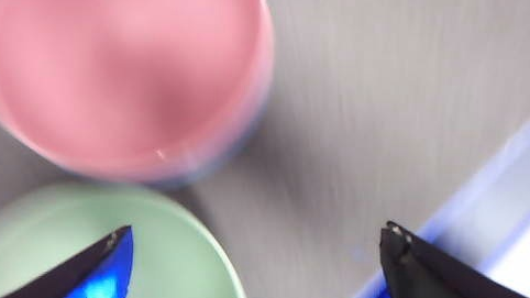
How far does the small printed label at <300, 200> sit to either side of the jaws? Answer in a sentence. No small printed label in view, so I can't say.
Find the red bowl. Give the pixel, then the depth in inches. <122, 40>, 12.7 inches
